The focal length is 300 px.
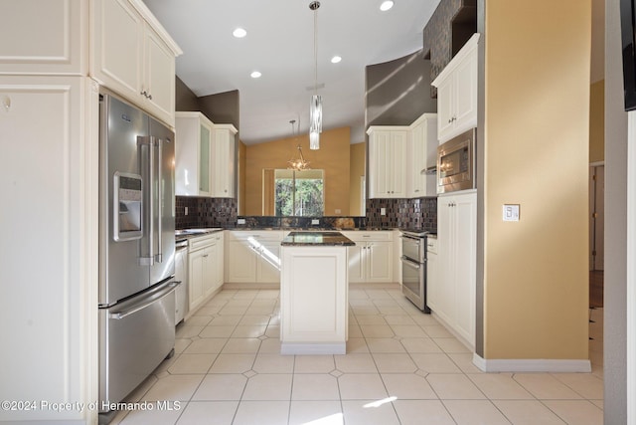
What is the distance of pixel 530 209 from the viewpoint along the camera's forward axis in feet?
6.97

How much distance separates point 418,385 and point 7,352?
231cm

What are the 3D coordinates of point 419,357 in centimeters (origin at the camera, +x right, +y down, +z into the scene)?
(80, 114, 235)

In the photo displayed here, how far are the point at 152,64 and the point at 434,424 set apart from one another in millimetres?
2874

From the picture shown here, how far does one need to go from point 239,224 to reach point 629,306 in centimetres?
457

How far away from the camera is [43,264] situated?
1509mm

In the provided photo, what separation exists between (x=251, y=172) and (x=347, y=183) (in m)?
2.81

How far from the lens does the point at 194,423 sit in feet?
5.26

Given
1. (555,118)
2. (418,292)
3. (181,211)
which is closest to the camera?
(555,118)

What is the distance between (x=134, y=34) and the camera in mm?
1887

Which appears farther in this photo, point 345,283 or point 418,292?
point 418,292

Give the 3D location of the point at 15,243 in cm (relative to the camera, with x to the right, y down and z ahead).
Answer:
(-152, 15, 150)

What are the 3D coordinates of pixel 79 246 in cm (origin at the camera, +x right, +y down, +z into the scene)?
(-121, 17, 151)

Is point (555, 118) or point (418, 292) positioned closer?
point (555, 118)

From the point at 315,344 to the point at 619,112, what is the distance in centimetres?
223

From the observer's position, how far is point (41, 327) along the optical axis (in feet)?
4.94

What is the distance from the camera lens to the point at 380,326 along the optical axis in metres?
3.00

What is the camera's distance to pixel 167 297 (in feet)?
7.11

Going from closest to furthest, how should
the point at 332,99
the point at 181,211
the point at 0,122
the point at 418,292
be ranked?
1. the point at 0,122
2. the point at 418,292
3. the point at 181,211
4. the point at 332,99

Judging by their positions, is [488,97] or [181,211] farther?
[181,211]

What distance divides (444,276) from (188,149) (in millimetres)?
3346

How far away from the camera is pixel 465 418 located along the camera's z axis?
1.65 meters

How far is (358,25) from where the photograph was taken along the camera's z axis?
3672 mm
